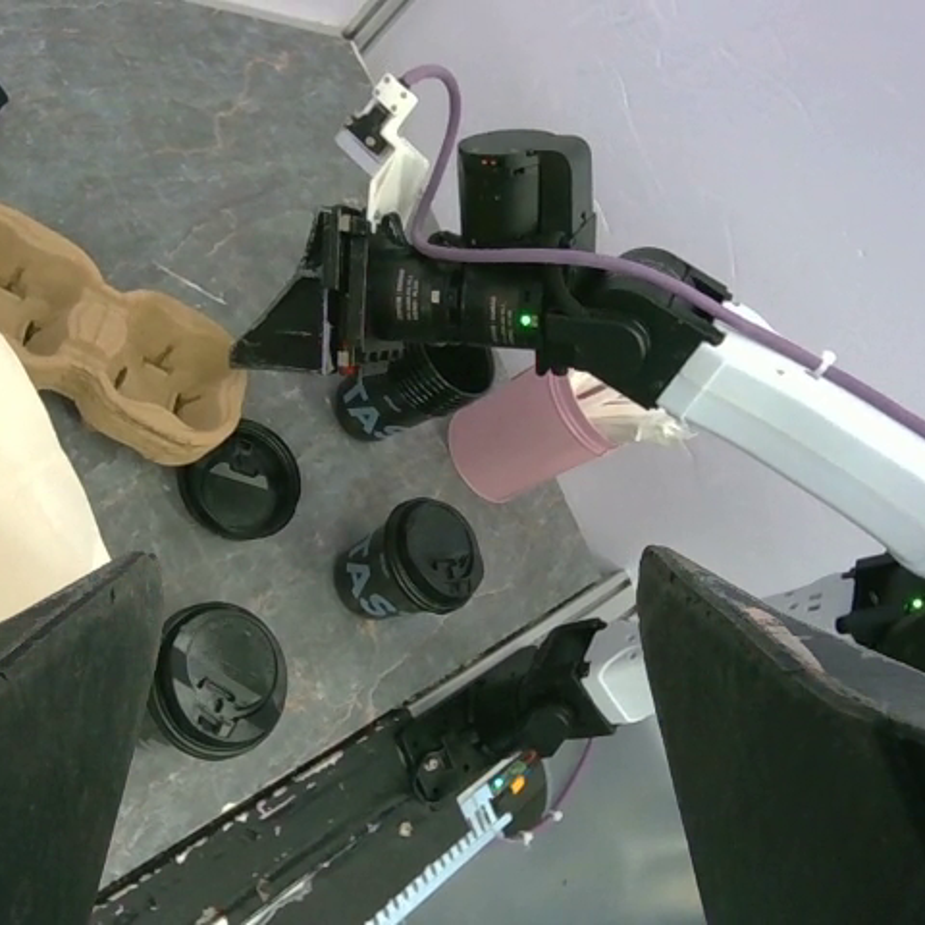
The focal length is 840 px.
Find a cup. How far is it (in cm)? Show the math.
Location: (413, 569)
Edges: (361, 615), (468, 523)
Size in the image = √((468 − 361)² + (615 − 523)²) = 141 px
Real size ≈ 11.1 cm
Distance = focal length × real size / size in the image = 840 × 11.1 / 141 = 66.1 cm
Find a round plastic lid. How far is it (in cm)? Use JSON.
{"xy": [241, 480], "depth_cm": 63.8}
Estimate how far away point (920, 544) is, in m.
0.429
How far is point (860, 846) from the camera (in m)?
0.077
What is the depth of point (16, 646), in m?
0.100
